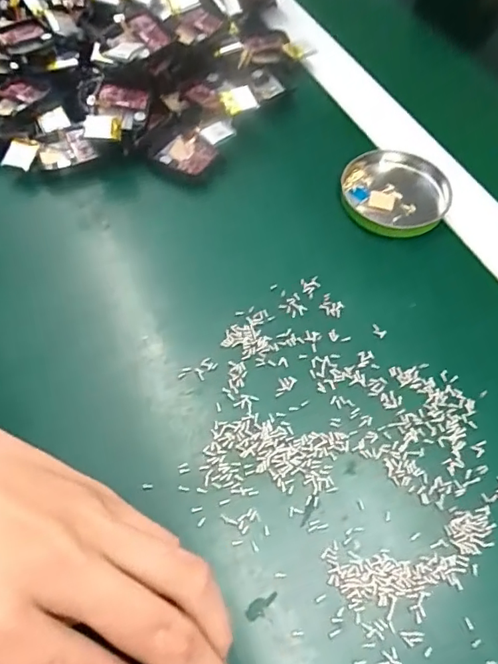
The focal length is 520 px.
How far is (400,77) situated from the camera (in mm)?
1452

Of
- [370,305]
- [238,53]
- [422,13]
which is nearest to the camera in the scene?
[370,305]

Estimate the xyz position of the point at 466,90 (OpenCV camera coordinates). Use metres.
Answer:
(0.585, -0.650, 1.401)

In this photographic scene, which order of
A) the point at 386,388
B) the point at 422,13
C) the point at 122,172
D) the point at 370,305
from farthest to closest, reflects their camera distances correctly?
the point at 422,13 > the point at 122,172 > the point at 370,305 > the point at 386,388

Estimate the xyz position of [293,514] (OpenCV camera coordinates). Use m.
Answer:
(0.019, 0.080, 0.227)

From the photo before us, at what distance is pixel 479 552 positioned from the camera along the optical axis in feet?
0.723

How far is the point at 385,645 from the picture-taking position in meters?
0.203

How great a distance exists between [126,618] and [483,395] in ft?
0.628

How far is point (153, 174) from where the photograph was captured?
33.0 centimetres

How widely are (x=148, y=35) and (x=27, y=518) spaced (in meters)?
0.304

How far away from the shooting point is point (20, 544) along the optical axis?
0.158m

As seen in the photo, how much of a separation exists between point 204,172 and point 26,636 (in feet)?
0.864

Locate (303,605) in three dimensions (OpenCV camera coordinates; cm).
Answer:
(2.2, 11.0, 21.0)

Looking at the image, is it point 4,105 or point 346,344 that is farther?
point 4,105

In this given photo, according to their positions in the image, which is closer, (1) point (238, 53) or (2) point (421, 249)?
(2) point (421, 249)

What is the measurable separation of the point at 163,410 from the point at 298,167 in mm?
179

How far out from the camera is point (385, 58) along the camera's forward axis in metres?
1.410

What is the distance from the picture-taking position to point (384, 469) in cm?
23.8

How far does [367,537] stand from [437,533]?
0.030 meters

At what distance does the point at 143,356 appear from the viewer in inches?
10.53

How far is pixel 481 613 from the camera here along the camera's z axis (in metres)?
0.209

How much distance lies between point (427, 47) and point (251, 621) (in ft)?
4.843

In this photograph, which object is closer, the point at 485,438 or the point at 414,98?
the point at 485,438
